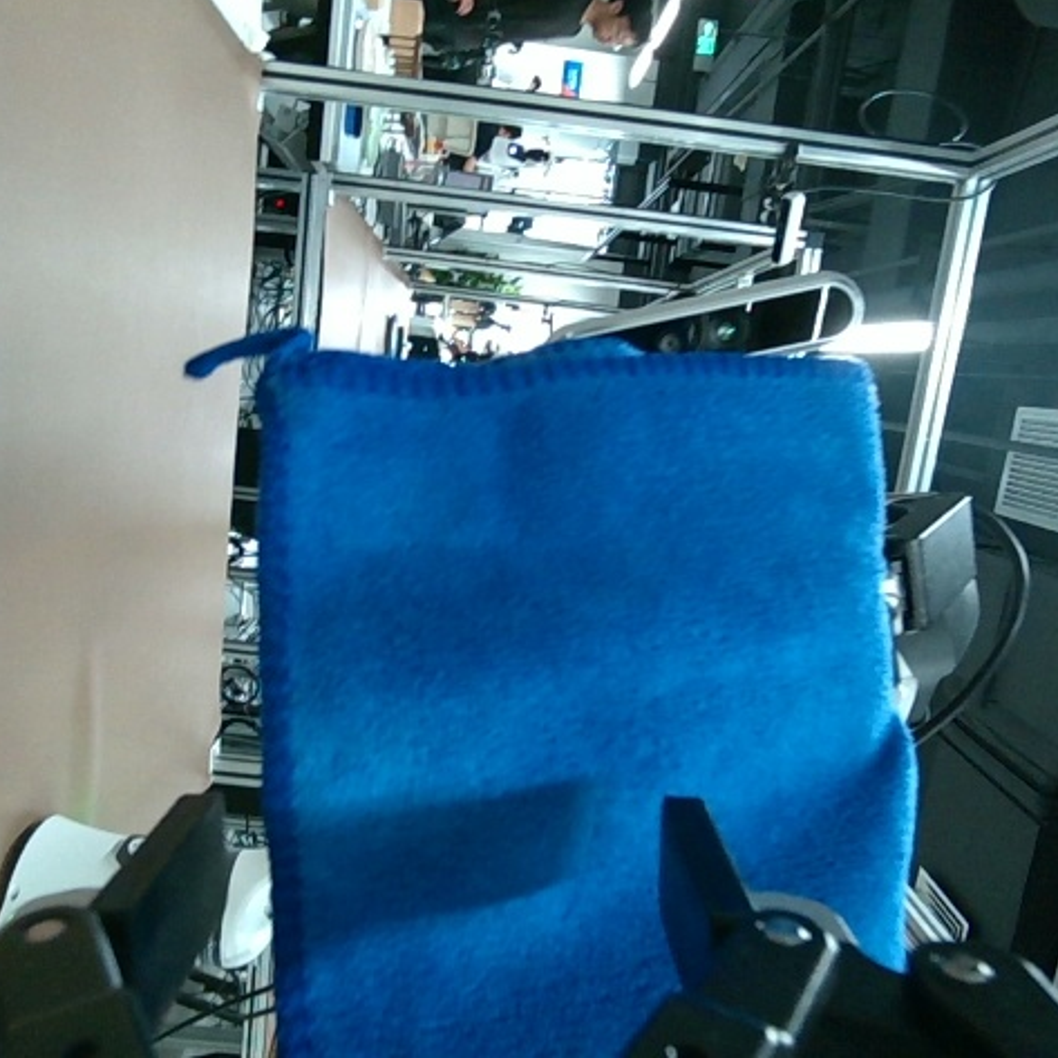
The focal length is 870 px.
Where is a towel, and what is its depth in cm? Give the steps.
Pixel: (571, 578)
Endpoints: (265, 705), (889, 695)
Apparent span = √((889 - 265)² + (705 - 695)²) = 624 px
True span ≈ 12.0 cm
Distance = focal length · true span / apparent span = 870 · 12.0 / 624 = 16.7 cm
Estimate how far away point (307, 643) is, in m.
0.153
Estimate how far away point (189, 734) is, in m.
1.380
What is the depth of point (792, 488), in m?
0.174
